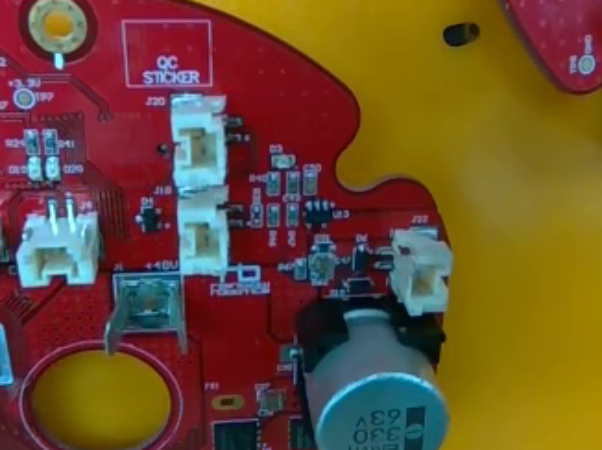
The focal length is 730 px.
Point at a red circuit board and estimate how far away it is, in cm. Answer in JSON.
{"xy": [285, 128], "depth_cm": 8.5}
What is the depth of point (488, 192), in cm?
10.4
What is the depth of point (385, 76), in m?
0.097
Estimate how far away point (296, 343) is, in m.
0.097
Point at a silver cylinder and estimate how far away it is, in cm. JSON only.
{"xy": [373, 406], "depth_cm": 8.2}
